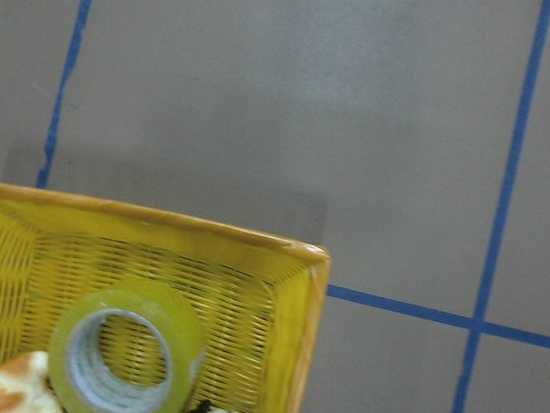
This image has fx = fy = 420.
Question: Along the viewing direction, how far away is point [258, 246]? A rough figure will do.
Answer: 12 in

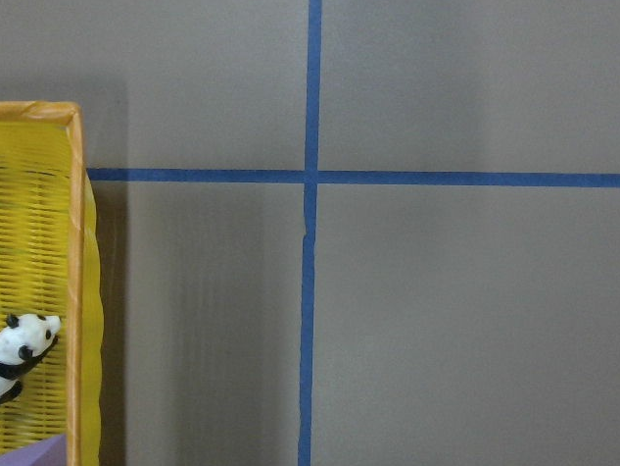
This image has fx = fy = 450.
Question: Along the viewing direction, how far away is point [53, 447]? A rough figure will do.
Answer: 13 in

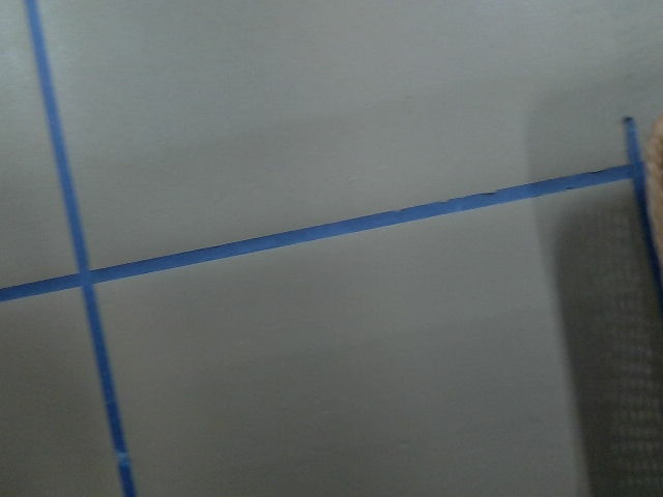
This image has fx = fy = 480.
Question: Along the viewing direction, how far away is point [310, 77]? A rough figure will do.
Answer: 14 in

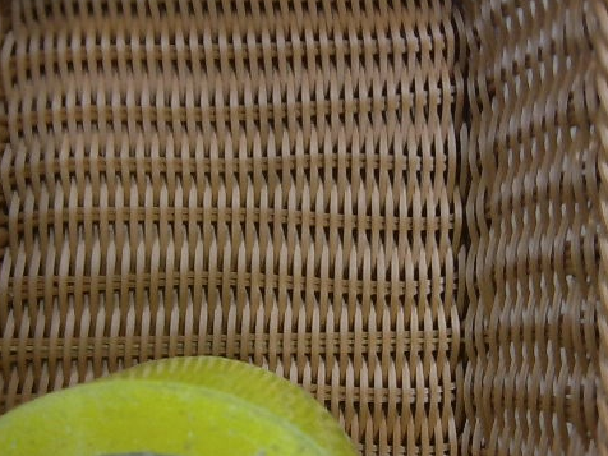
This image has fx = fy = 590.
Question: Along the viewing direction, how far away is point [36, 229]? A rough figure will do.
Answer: 9 in

